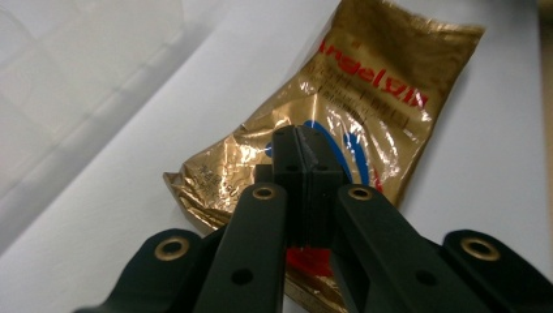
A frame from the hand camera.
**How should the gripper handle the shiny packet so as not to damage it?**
It should close gently on the packet and lift it slowly, as the thin wrapping could tear or its contents could be crushed.

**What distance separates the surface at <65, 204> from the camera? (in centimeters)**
13.7 cm

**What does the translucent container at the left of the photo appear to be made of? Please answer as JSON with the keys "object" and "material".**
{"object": "translucent container", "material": "plastic"}

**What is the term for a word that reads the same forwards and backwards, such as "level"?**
Such a word is called a palindrome.

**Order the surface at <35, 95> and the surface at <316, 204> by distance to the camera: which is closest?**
the surface at <316, 204>

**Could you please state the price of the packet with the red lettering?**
I cannot tell the price of the packet from this photo.

